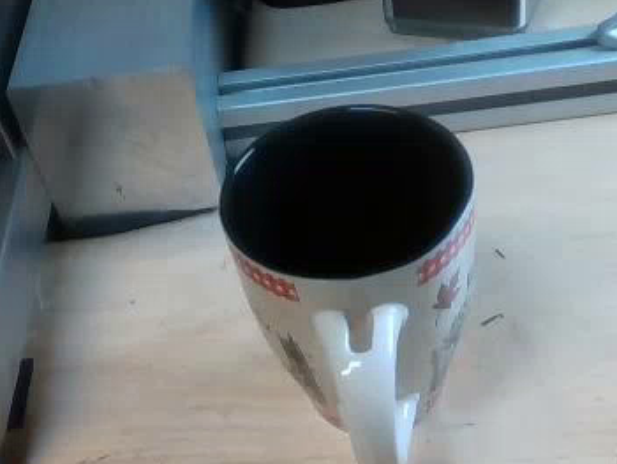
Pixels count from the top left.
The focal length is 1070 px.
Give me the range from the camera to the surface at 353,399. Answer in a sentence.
From the look of it, the surface at 353,399 is 12.5 in from the camera.
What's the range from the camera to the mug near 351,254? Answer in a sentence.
The mug near 351,254 is at a depth of 15.9 in.
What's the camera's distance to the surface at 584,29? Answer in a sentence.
Relative to the camera, the surface at 584,29 sits at a depth of 20.0 in.
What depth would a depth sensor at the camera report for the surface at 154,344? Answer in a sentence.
The camera sees the surface at 154,344 at a depth of 17.7 in.
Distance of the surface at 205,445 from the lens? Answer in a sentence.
From the look of it, the surface at 205,445 is 16.1 in from the camera.
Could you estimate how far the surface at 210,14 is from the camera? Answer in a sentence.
The camera sees the surface at 210,14 at a depth of 20.2 in.
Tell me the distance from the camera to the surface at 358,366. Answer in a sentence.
In this image, the depth of the surface at 358,366 is roughly 12.5 in.
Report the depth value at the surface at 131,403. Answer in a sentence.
From the look of it, the surface at 131,403 is 16.9 in from the camera.
